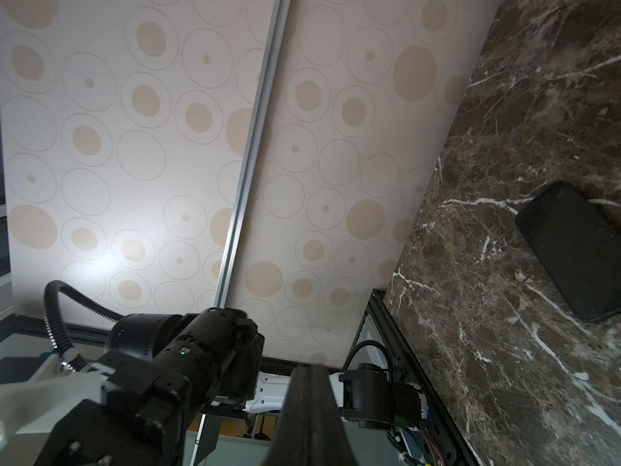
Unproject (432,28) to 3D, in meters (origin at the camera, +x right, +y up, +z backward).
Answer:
(0.268, 0.423, -0.571)

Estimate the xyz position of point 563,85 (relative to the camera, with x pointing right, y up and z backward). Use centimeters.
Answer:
(34.4, 18.8, -35.2)

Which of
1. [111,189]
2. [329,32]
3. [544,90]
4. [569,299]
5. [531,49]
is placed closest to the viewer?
[569,299]

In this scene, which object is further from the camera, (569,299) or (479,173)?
(479,173)

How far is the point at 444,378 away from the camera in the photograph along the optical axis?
0.438 meters

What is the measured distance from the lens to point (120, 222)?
0.638 metres

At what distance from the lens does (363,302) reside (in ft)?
2.509

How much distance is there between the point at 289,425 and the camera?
0.067 metres

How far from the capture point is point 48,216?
0.619m

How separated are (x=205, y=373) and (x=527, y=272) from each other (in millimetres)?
399

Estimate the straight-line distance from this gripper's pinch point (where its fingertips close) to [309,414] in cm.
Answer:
2.4

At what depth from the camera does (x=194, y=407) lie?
0.656 feet

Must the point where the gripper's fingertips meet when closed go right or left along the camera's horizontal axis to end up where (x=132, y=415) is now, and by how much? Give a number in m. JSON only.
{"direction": "left", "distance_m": 0.108}

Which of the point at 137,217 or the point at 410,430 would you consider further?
the point at 137,217

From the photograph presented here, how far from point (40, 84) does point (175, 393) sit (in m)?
0.719

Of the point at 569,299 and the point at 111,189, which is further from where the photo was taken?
the point at 111,189

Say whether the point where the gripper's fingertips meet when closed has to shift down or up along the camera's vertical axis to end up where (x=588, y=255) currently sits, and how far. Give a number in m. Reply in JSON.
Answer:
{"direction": "up", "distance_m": 0.027}

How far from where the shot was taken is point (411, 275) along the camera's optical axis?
1.952 ft

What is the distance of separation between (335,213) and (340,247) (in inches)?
3.53

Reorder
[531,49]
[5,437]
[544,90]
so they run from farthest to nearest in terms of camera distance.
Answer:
1. [531,49]
2. [544,90]
3. [5,437]

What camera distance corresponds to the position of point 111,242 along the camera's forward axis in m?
0.651

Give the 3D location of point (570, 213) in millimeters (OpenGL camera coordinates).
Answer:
(303, 22, -303)

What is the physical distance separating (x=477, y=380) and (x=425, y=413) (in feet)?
0.385

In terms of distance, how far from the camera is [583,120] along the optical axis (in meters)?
0.319

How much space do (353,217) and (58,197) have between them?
70.7cm

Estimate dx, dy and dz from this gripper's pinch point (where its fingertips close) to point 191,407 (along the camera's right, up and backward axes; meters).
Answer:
(-0.089, -0.073, -0.102)

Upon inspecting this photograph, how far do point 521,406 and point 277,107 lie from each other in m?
0.632
